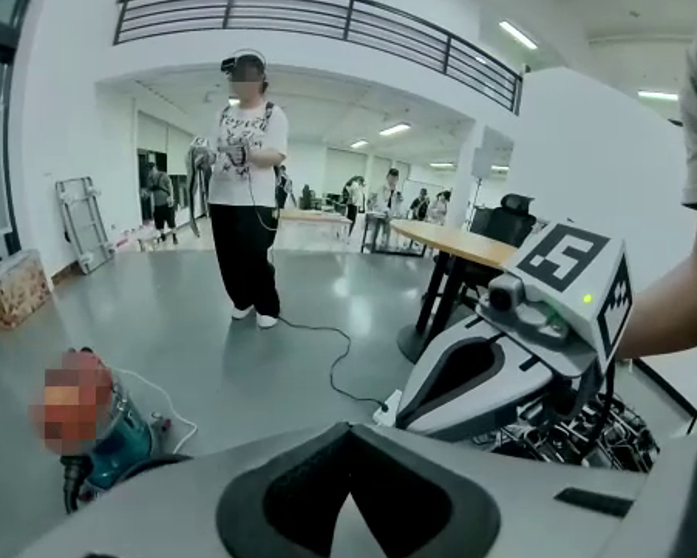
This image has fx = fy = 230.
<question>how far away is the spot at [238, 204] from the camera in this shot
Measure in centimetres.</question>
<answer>123.2</answer>
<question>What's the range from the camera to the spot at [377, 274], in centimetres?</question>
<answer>279.0</answer>
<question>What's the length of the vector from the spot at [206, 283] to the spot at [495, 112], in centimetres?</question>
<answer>489.6</answer>
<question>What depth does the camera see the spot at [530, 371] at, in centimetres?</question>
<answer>11.9</answer>
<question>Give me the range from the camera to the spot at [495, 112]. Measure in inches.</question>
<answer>125.6</answer>
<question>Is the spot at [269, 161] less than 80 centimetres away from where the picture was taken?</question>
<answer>No</answer>
